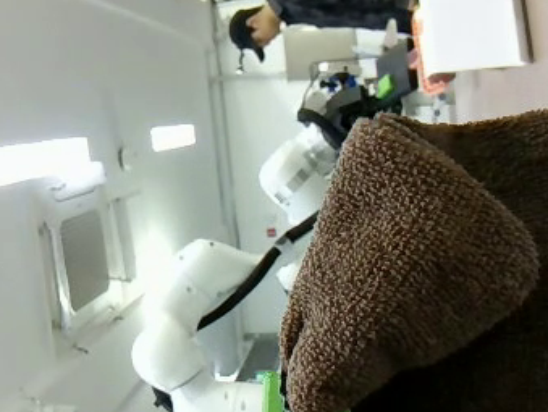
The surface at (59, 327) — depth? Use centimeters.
Somewhere near 296.8 cm.
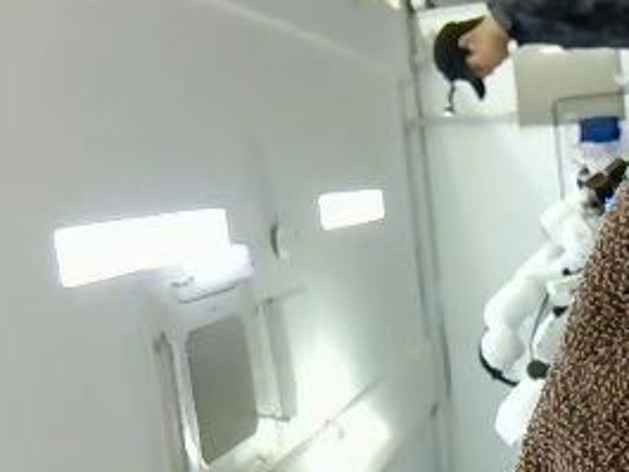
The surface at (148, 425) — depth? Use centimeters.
Somewhere near 295.5 cm.
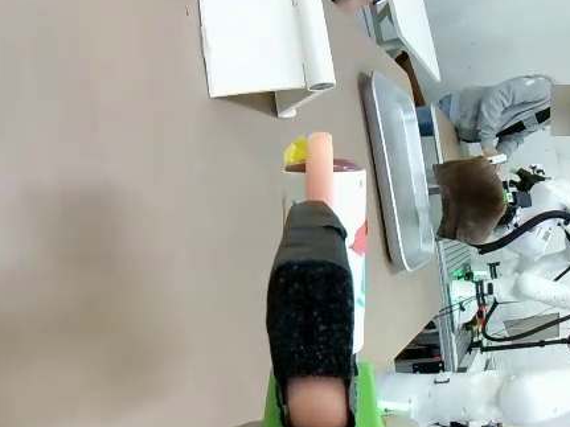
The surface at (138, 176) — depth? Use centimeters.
Somewhere near 32.1 cm.
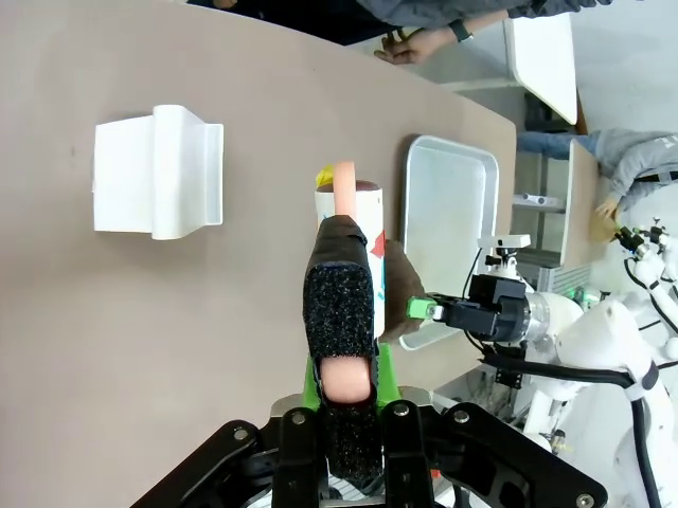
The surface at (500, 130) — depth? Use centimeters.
Somewhere near 80.6 cm.
